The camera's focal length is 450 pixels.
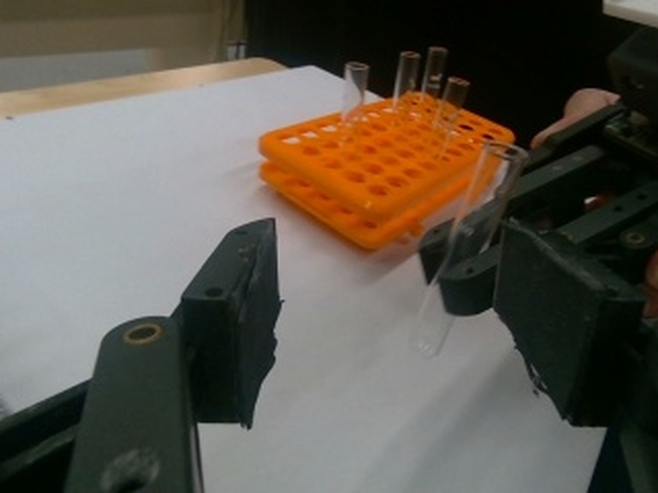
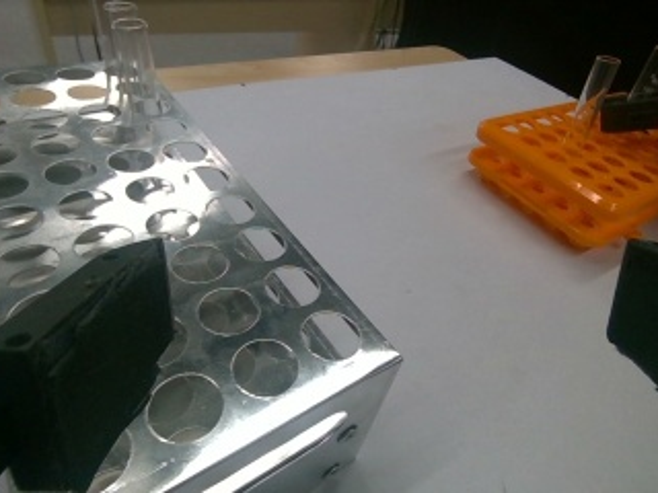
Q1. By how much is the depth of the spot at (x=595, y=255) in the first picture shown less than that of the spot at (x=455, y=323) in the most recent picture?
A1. 9.5 cm.

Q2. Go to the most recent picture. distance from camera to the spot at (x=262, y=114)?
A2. 39.9 cm.

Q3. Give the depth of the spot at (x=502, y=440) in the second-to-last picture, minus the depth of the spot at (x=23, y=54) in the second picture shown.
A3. -174.2 cm.

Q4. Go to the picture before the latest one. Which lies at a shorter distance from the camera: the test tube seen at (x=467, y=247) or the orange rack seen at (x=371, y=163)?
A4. The test tube.

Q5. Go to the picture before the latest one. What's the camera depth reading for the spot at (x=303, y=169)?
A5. 32.3 cm.

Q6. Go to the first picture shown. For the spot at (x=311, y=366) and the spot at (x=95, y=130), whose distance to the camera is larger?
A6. The spot at (x=95, y=130).

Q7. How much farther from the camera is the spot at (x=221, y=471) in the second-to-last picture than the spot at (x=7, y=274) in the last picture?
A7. 5.4 cm.

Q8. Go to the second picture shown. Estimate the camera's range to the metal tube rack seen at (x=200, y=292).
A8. 14.5 cm.

